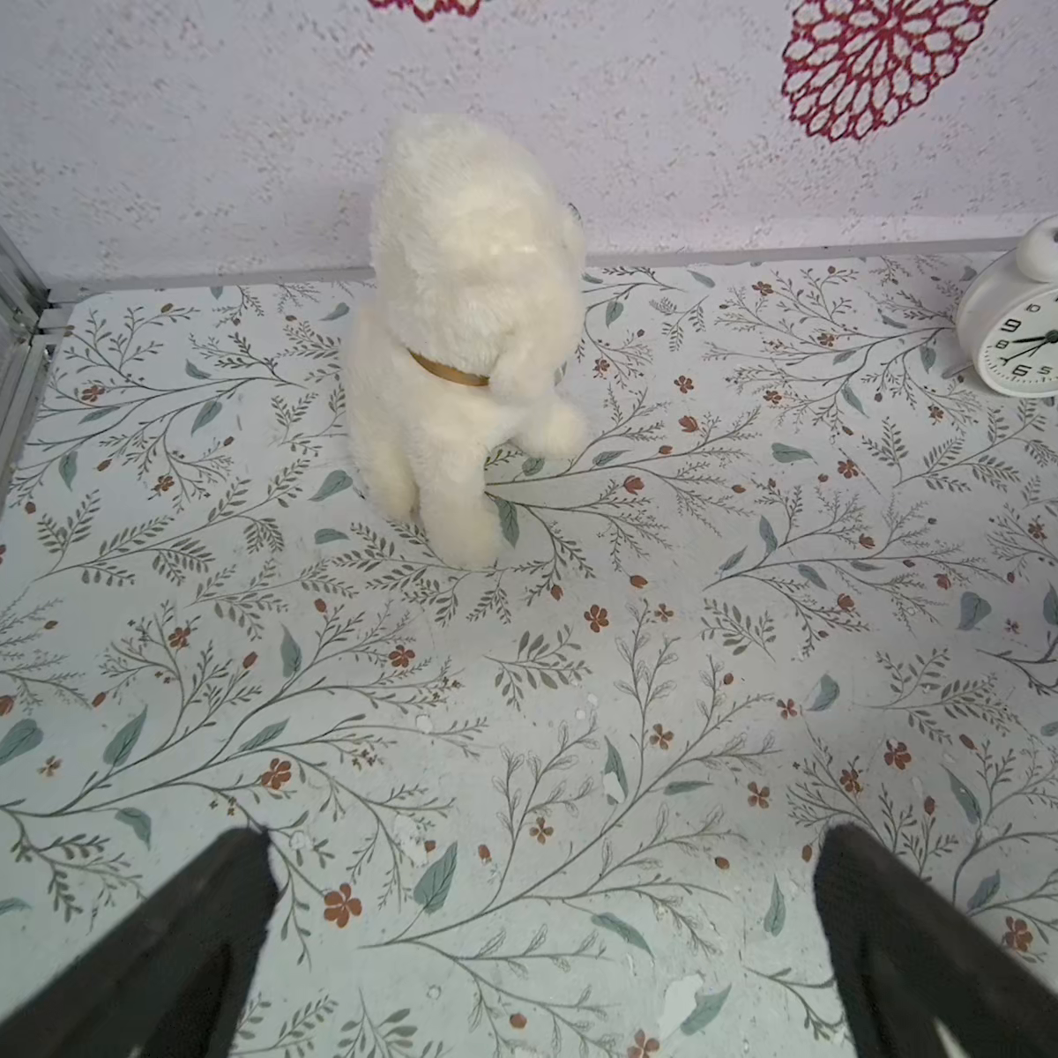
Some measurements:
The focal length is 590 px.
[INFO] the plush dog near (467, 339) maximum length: 9 inches
